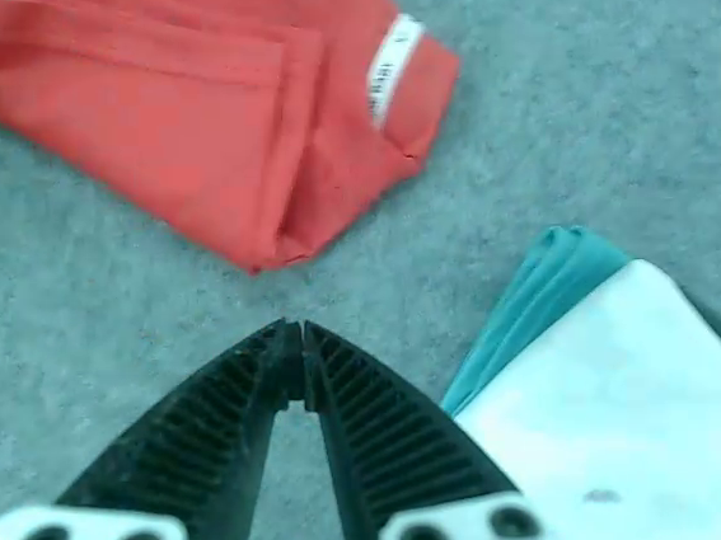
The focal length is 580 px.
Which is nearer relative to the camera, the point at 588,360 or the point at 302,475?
the point at 588,360

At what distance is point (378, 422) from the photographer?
9.9 centimetres

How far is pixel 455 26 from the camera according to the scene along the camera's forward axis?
244 millimetres

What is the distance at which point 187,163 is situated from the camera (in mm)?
210

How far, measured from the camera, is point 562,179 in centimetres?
26.7

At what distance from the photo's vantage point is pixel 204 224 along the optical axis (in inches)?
8.38

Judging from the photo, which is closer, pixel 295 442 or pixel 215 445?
pixel 215 445

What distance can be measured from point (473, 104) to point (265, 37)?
0.307ft

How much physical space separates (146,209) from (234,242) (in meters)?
0.037

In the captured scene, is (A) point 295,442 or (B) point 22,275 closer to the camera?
(B) point 22,275

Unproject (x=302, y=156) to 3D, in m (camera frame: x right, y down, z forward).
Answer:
(-0.022, -0.043, 0.219)

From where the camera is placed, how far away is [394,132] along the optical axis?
225mm

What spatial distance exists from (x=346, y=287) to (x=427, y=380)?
0.060 metres

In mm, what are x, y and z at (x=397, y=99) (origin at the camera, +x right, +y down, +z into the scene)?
(14, -65, 221)

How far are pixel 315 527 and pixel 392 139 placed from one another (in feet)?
0.603

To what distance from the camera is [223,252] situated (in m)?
0.217

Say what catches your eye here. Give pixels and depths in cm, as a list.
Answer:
- white shirt (597,422): 24.3 cm

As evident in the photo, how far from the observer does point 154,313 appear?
0.789ft
